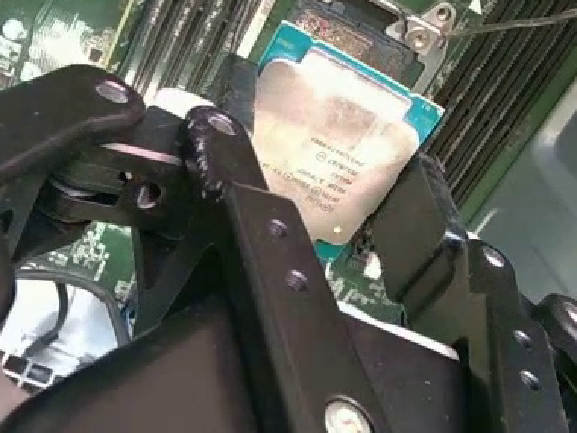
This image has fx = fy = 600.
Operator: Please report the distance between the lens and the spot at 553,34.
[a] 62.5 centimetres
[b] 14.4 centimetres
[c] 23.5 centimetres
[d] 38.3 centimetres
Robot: [c] 23.5 centimetres
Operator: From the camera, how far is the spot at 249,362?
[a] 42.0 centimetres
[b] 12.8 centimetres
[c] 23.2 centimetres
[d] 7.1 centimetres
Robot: [d] 7.1 centimetres
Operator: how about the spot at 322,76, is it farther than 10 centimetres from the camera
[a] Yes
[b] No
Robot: [a] Yes
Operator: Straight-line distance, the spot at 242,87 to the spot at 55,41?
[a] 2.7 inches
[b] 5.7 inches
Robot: [b] 5.7 inches
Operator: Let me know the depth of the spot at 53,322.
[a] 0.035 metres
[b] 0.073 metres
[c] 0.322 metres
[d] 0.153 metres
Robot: [c] 0.322 metres
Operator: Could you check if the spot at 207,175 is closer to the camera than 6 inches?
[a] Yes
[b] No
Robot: [a] Yes
